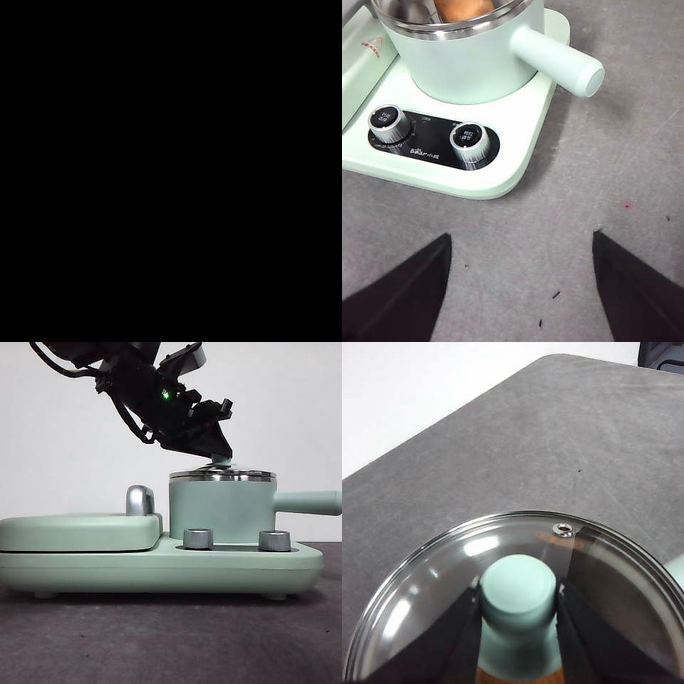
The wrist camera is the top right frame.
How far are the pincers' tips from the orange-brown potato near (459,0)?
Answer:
~25 centimeters
